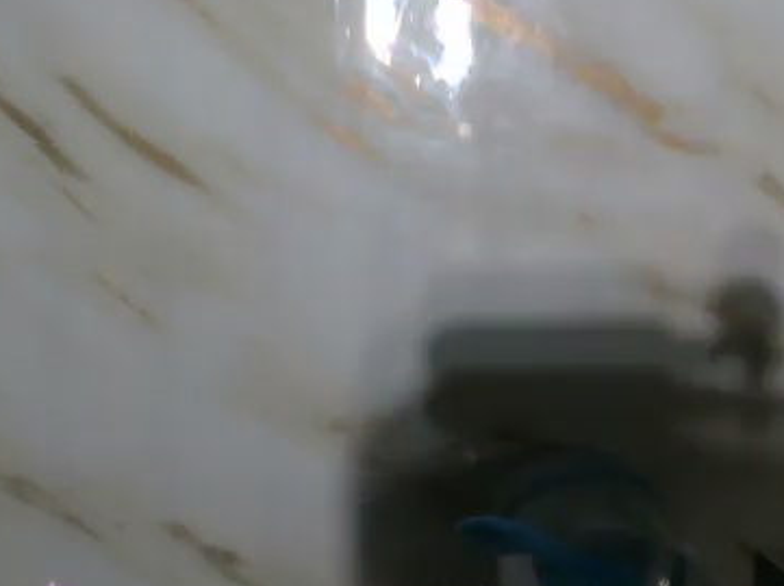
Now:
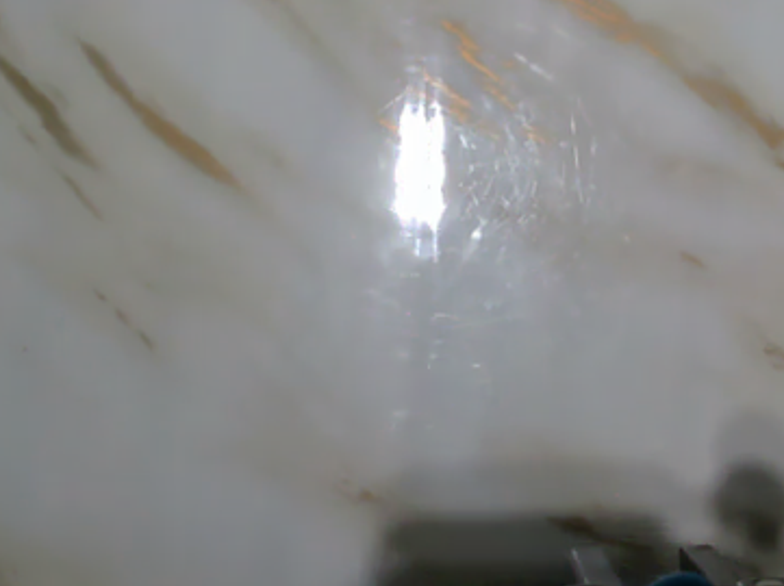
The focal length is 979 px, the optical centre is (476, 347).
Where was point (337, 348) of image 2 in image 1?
[304, 313]
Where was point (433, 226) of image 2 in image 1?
[374, 207]
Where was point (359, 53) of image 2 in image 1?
[296, 65]
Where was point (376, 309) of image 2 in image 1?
[332, 279]
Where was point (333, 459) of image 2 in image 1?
[309, 400]
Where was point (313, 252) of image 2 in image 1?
[276, 237]
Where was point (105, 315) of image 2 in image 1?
[113, 300]
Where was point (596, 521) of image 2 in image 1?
[522, 433]
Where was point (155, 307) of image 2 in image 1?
[153, 290]
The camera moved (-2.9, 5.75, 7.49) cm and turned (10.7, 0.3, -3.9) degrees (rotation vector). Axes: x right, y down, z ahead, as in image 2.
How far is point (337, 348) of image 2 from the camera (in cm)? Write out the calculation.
In image 1: (304, 313)
Lens distortion: small
With the camera's turn undone = (304, 313) rotated by (-10.7, -0.3, 3.9) degrees = (293, 485)
Parallax in y = 485 − 348 = 137 px
Pixels from centre = 485 − 347 = 138 px
Depth = (focal length × move down − pixels from centre × move ahead) ÷ parallax = (979 × 5.75 − 138 × 7.49) ÷ 137 = (5629.25 − 1033.62) ÷ 137 = 4595.63 ÷ 137 = 33.5 cm
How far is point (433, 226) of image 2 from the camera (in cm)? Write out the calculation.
In image 1: (374, 207)
Lens distortion: small
With the camera's turn undone = (374, 207) rotated by (-10.7, -0.3, 3.9) degrees = (373, 384)
Parallax in y = 384 − 226 = 158 px
Pixels from centre = 384 − 347 = 37 px
Depth = (focal length × move down − pixels from centre × move ahead) ÷ parallax = (979 × 5.75 − 37 × 7.49) ÷ 158 = (5629.25 − 277.13) ÷ 158 = 5352.12 ÷ 158 = 33.9 cm
